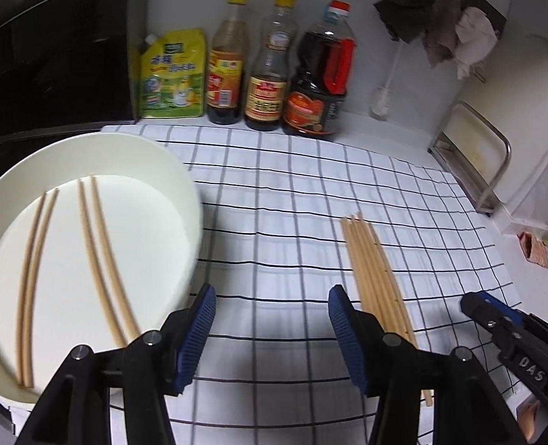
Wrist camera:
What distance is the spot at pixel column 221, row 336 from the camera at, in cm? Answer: Roughly 20.0 centimeters.
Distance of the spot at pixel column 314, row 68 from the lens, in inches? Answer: Close to 14.1 inches.
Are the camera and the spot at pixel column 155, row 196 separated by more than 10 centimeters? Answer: Yep
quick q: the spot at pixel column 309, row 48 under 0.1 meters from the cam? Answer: Nope
